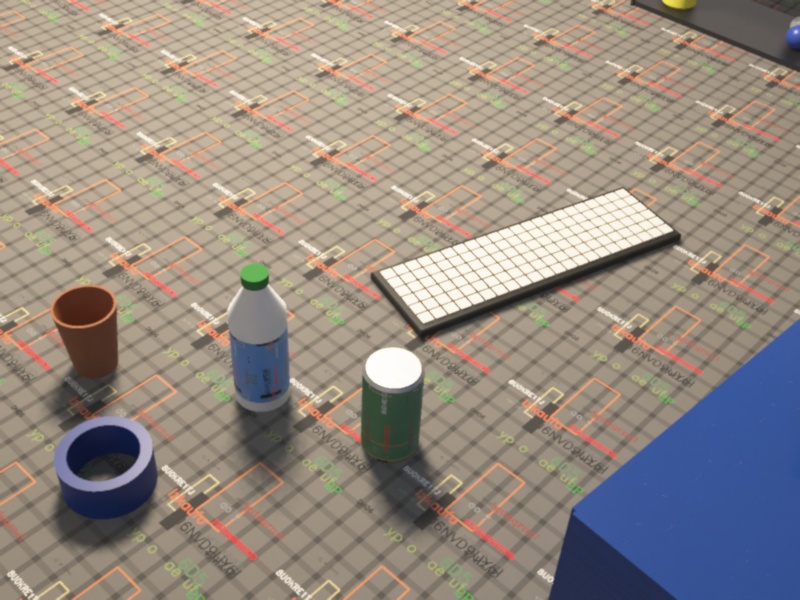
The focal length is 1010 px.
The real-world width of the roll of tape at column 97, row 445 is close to 0.095 m.
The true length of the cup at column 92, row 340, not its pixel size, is 0.109 m.
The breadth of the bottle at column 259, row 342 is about 0.063 m.
